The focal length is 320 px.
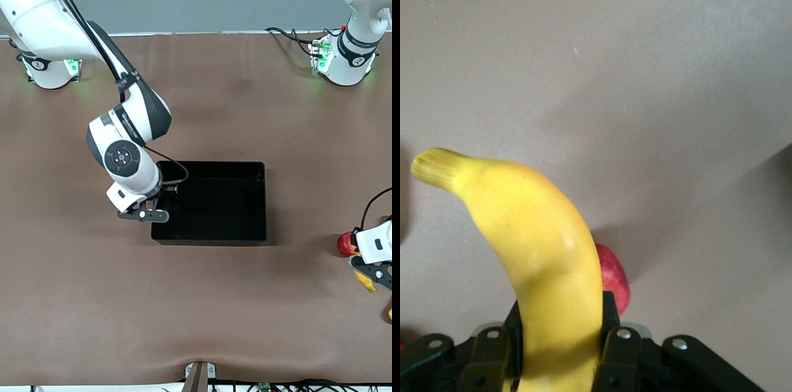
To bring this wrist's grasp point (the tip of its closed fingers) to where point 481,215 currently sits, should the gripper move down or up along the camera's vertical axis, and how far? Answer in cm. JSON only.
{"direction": "up", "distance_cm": 5.6}

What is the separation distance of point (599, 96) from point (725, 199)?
0.155 meters

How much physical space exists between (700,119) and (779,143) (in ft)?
0.258

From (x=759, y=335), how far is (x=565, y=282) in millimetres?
312

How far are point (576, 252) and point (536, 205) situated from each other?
2.4 cm

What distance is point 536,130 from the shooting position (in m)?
0.293

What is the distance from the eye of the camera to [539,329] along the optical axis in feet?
0.404

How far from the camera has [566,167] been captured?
11.84 inches

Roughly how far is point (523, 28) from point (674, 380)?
11.18 inches

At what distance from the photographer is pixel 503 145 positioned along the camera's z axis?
0.295 meters

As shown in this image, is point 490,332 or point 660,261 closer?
point 490,332

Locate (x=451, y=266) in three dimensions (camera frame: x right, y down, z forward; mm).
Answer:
(-149, 73, 319)

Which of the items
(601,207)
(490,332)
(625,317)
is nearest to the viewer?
(490,332)

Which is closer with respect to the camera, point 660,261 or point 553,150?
point 553,150

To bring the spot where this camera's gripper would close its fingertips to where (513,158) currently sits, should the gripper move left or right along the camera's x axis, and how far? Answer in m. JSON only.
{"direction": "left", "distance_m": 0.063}

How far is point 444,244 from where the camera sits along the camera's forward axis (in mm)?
314

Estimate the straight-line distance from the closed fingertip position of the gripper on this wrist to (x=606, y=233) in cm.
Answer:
15.6

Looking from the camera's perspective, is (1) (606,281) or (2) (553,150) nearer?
(1) (606,281)

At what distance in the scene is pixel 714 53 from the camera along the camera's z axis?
0.283m

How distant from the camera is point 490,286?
0.323 meters

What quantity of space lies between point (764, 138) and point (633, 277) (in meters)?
0.183

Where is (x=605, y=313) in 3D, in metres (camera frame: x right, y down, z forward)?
(0.004, 0.051, 0.136)

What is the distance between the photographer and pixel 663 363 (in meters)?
0.108

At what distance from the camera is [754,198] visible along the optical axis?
31.0 cm

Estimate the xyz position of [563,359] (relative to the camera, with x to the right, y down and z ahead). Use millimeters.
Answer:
(-13, 64, 122)

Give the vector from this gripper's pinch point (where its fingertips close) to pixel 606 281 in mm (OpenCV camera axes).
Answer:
(24, 6, 97)

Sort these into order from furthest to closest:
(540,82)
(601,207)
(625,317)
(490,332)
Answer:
(625,317) → (601,207) → (540,82) → (490,332)
